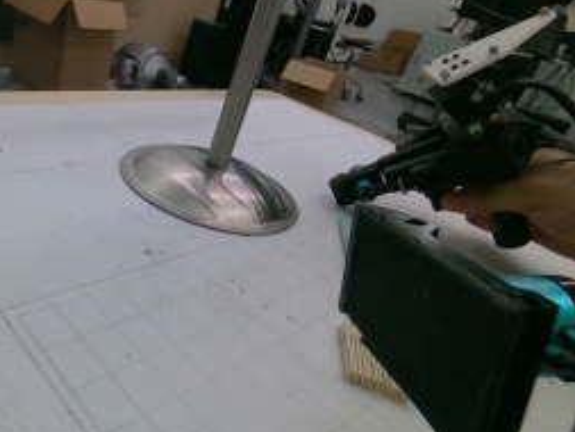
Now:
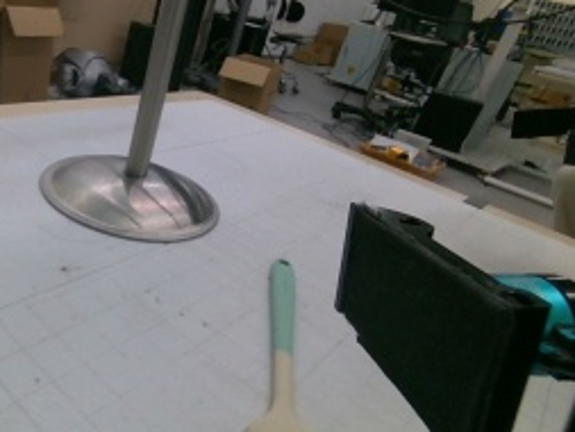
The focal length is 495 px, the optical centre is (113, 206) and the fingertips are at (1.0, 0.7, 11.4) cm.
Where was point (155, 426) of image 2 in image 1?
[246, 411]
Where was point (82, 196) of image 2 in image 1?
[162, 183]
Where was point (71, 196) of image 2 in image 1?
[151, 182]
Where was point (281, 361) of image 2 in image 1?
[369, 362]
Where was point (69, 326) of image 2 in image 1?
[156, 307]
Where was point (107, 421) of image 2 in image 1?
[199, 402]
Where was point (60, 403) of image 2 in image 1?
[151, 379]
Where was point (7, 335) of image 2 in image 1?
[98, 310]
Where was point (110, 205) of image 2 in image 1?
[189, 194]
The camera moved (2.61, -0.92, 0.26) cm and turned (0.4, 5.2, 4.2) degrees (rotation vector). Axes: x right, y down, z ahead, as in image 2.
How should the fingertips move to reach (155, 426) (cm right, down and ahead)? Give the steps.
Same point in image 1: (246, 411)
Lens distortion: small
Corrected for the turn = (246, 411) rotated by (-0.4, -5.2, -4.2) degrees = (214, 402)
Parallax in x = 214 - 155 = 59 px
Pixels from centre = 214 - 113 = 101 px
Depth = (focal length * move right - pixels from centre * move ahead) / parallax = (495 * 2.61 - 101 * 0.26) / 59 = (1291.95 - 26.26) / 59 = 1265.69 / 59 = 21.5 cm
Right of the camera = (x - centre x) * depth / focal length = (155 - 113) * 21.5 / 495 = 1.8 cm
Down from the camera = (y - centre y) * depth / focal length = (426 - 206) * 21.5 / 495 = 9.6 cm
Offset = (right, down, depth) - fingertips = (1.8, 9.6, 21.5) - (1.0, 0.7, 11.4) = (0.8, 8.9, 10.1) cm
Between the fingers? no
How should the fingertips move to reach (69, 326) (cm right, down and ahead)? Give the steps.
Same point in image 1: (156, 307)
Lens distortion: small
Corrected for the turn = (156, 307) rotated by (-0.4, -5.2, -4.2) degrees = (118, 308)
Parallax in x = 118 - 69 = 49 px
Pixels from centre = 118 - 113 = 5 px
Depth = (focal length * move right - pixels from centre * move ahead) / parallax = (495 * 2.61 - 5 * 0.26) / 49 = (1291.95 - 1.3) / 49 = 1290.65 / 49 = 26.3 cm
Right of the camera = (x - centre x) * depth / focal length = (69 - 113) * 26.3 / 495 = -2.3 cm
Down from the camera = (y - centre y) * depth / focal length = (326 - 206) * 26.3 / 495 = 6.4 cm
Offset = (right, down, depth) - fingertips = (-2.3, 6.4, 26.3) - (1.0, 0.7, 11.4) = (-3.3, 5.7, 14.9) cm
Between the fingers? no
